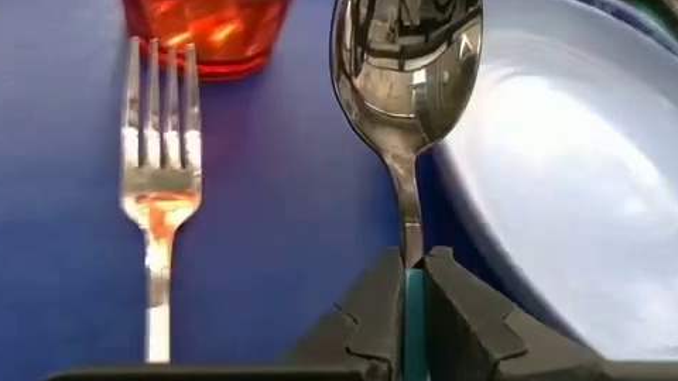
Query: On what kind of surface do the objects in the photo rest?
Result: A plain blue surface
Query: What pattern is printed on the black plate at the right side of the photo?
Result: The plate at the right is white, not black, and no printed pattern is visible on it.
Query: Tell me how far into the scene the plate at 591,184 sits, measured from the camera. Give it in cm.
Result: 22.3 cm, roughly.
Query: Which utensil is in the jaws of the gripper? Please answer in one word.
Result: Spoon
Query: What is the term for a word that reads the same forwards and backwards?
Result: A palindrome
